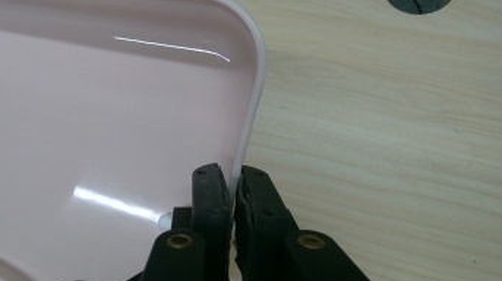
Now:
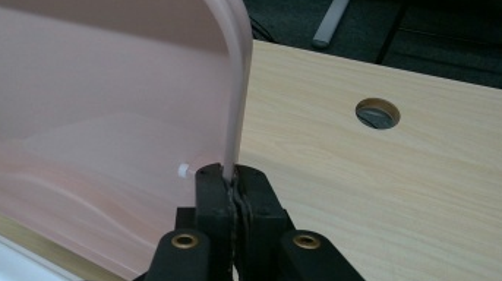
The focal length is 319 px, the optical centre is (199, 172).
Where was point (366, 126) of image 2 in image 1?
[401, 12]
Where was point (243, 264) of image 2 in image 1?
on the gripper
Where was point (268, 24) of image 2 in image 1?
out of view
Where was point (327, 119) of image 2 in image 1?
[338, 9]
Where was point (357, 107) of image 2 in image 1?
out of view
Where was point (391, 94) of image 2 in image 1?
out of view
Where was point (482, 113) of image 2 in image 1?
out of view
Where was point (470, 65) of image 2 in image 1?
out of view
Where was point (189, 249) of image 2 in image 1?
on the gripper
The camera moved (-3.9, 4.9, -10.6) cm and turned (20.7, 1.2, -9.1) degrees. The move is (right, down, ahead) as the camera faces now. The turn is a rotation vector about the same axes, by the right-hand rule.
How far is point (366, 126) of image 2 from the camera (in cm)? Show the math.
Match in image 1: (401, 12)
Lens distortion: small
Without the rotation = (401, 12) rotated by (-20.7, -1.2, 9.1) degrees = (387, 168)
Disparity in y = 168 − 126 = 42 px
Pixels from centre = 168 − 172 = -4 px
Depth = (focal length × move down − pixels from centre × move ahead) ÷ disparity = (319 × 4.9 − (-4) × (-10.6)) ÷ 42 = (1563.1 − 42.4) ÷ 42 = 1520.7 ÷ 42 = 36.2 cm
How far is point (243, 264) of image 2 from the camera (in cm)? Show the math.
Match in image 1: it moves with the camera, so can't triangulate
Estimated depth ≈ 8.1 cm
